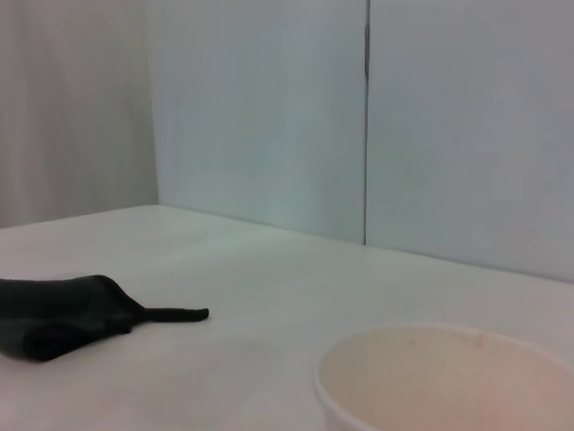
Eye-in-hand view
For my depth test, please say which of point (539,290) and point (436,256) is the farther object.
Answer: point (436,256)
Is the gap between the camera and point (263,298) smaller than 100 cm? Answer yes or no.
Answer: yes
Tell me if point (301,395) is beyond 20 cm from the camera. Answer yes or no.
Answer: yes
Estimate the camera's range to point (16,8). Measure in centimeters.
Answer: 113.0 cm
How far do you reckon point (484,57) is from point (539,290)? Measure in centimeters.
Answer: 19.7 cm
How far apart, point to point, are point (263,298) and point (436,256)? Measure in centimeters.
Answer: 19.1 cm
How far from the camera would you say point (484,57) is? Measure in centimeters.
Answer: 48.2 cm
